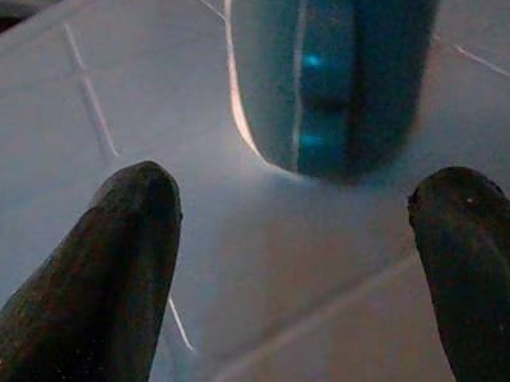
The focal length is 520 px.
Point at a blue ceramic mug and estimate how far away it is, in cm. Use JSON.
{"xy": [330, 55], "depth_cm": 15.0}
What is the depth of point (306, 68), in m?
0.15
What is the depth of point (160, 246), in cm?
8.6
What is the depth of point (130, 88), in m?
0.27
